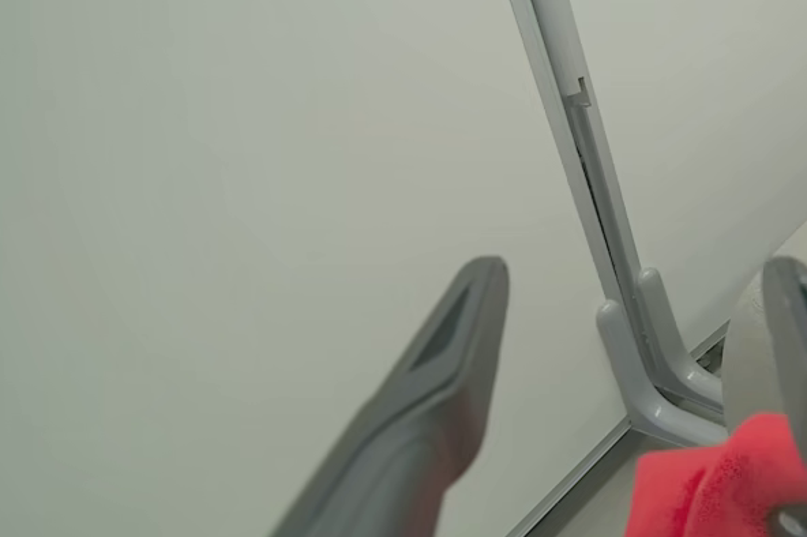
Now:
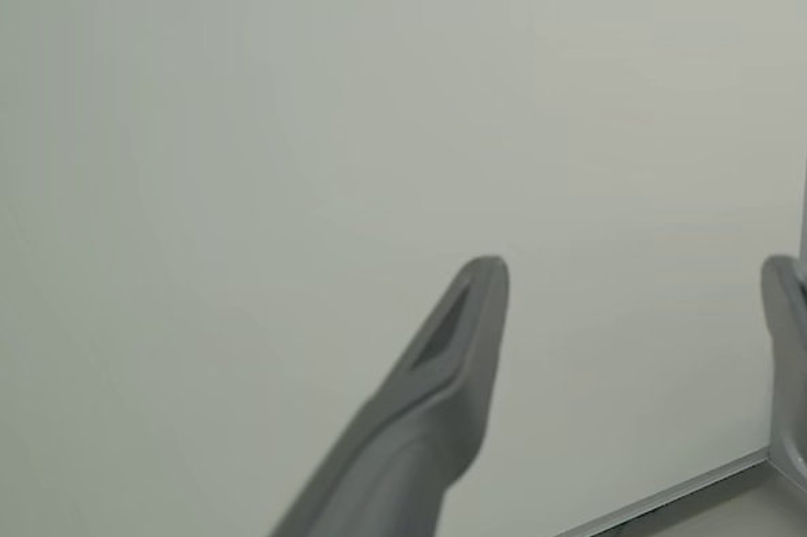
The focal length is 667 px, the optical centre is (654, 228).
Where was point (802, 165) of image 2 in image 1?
[551, 159]
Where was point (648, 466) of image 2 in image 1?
[515, 486]
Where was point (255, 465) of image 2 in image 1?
out of view
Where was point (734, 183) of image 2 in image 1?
[491, 200]
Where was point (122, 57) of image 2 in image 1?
out of view
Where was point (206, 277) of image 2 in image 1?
out of view
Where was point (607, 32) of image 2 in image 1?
[297, 105]
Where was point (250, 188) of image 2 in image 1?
out of view
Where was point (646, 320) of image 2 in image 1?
hidden
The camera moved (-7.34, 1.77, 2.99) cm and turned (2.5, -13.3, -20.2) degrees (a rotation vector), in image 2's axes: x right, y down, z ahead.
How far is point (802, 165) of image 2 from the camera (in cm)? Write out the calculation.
Match in image 1: (551, 159)
Lens distortion: small
With the camera's turn undone = (551, 159) rotated by (-2.5, 13.3, 20.2) degrees = (729, 184)
Disparity in x = 729 − 802 = -73 px
Pixels from centre = 729 − 654 = 75 px
Depth = (focal length × move right − pixels from centre × move ahead) / disparity = (667 × (-7.34) − 75 × 2.99) / (-73) = (-4895.78 − 224.25) / (-73) = -5120.03 / (-73) = 70.1 cm
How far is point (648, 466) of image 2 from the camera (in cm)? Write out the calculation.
Match in image 1: (515, 486)
Lens distortion: small
With the camera's turn undone = (515, 486) rotated by (-2.5, 13.3, 20.2) degrees = (584, 473)
Disparity in x = 584 − 648 = -64 px
Pixels from centre = 584 − 654 = -70 px
Depth = (focal length × move right − pixels from centre × move ahead) / disparity = (667 × (-7.34) − (-70) × 2.99) / (-64) = (-4895.78 − (-209.3)) / (-64) = -4686.48 / (-64) = 73.2 cm
